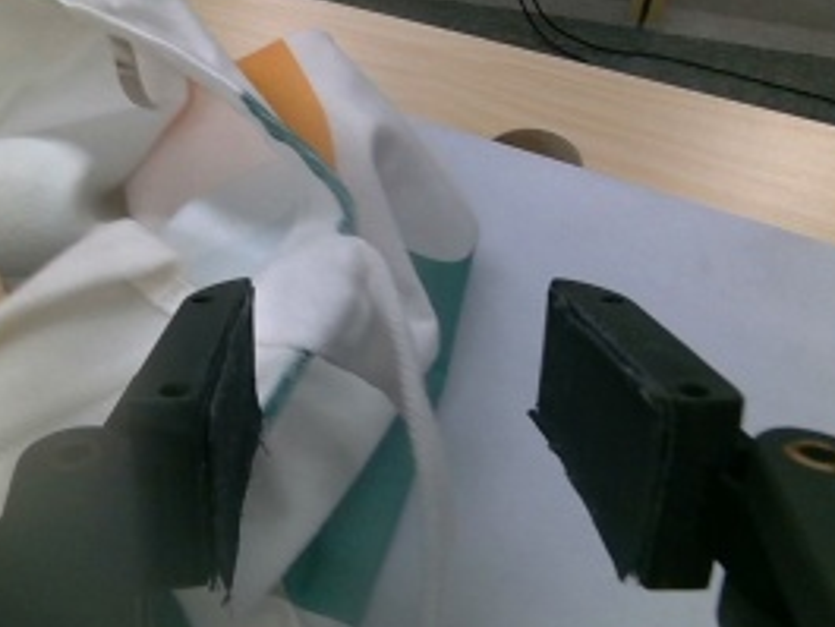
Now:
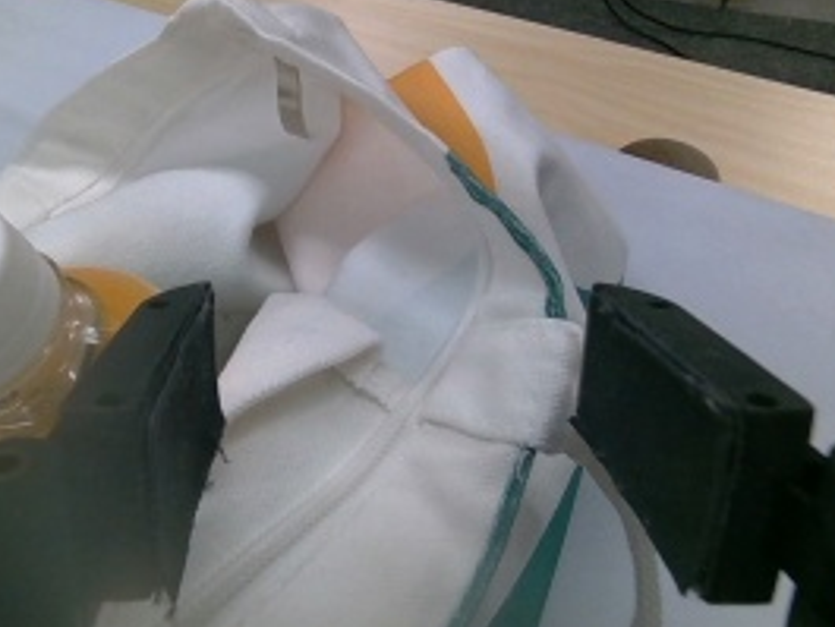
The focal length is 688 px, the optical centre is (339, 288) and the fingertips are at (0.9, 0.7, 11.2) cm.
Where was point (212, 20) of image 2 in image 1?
out of view
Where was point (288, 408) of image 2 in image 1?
[78, 314]
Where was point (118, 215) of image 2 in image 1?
out of view
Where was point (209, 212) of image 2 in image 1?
[35, 173]
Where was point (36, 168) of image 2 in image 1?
out of view
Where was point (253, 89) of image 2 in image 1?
[100, 65]
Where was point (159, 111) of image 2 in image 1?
[3, 85]
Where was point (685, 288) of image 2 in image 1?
[540, 262]
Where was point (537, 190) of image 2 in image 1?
[371, 158]
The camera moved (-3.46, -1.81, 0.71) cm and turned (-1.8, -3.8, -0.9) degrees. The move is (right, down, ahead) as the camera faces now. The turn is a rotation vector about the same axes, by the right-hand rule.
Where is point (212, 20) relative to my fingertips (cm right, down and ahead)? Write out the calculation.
Match in image 1: out of view, so can't triangulate
Depth ≈ 18.7 cm
Right of the camera = (x - centre x) · depth / focal length = (212 - 339) · 18.7 / 688 = -3.5 cm
Down from the camera = (y - centre y) · depth / focal length = (20 - 288) · 18.7 / 688 = -7.3 cm
From the fingertips = (right, down, depth) - fingertips = (-3.5, -7.3, 18.7) - (0.9, 0.7, 11.2) = (-4.4, -8.0, 7.5) cm
Between the fingers? no
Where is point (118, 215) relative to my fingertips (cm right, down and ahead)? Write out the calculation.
Match in image 1: out of view, so can't triangulate
Depth ≈ 18.5 cm
Right of the camera = (x - centre x) · depth / focal length = (118 - 339) · 18.5 / 688 = -5.9 cm
Down from the camera = (y - centre y) · depth / focal length = (215 - 288) · 18.5 / 688 = -2.0 cm
From the fingertips = (right, down, depth) - fingertips = (-5.9, -2.0, 18.5) - (0.9, 0.7, 11.2) = (-6.8, -2.7, 7.3) cm
Between the fingers? no
